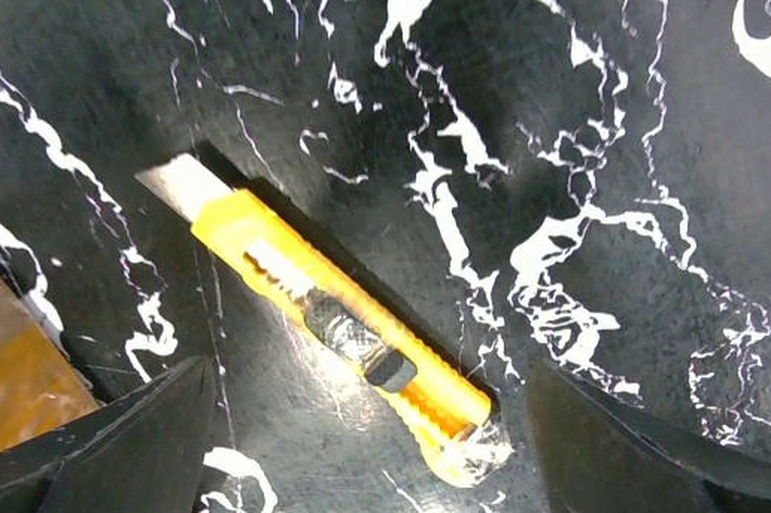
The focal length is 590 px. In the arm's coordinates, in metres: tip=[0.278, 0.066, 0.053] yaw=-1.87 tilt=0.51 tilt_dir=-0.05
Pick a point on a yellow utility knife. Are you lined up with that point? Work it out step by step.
Yellow utility knife: at (340, 321)
Going straight down, the gripper lands at: (384, 317)
Error right in the picture ≈ -0.014 m
Error up in the picture ≈ 0.000 m
Picture right, in the arm's axes = (cos(yaw), sin(yaw)) = (cos(-1.87), sin(-1.87)) = (-0.295, -0.956)
Picture up, in the arm's axes = (-sin(yaw), cos(yaw)) = (0.956, -0.295)
Move = error right × picture right + error up × picture up = -0.014 × (-0.295, -0.956) + 0.000 × (0.956, -0.295) = (0.004, 0.013) m
Target = tip + move = (0.278, 0.066) + (0.004, 0.013) = (0.282, 0.079) m
Length of the move = √(0.004² + 0.013²) = 0.014 m
Lined up (within 0.02 m)? 0.014 < 0.02, so yes
